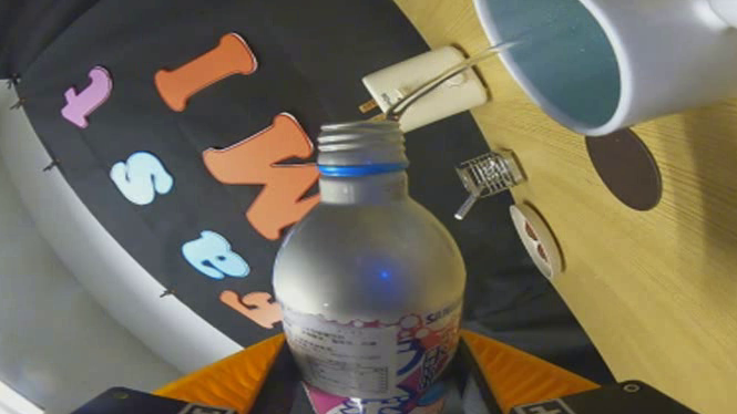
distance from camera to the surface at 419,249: 10.0 cm
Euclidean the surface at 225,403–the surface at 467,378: 8.0 cm
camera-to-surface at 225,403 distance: 8.3 cm
